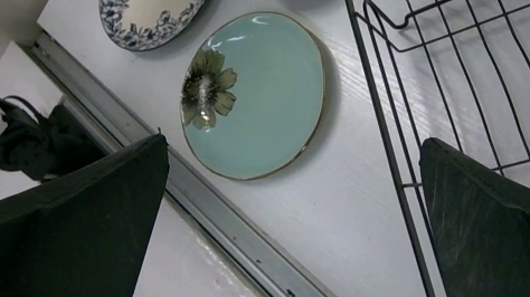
Is the painted flower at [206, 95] located right of the jaws in this frame? Reply YES or NO.
NO.

gripper goes 40 centimeters forward, fingertips short of the painted flower? Reply YES or NO.
NO.

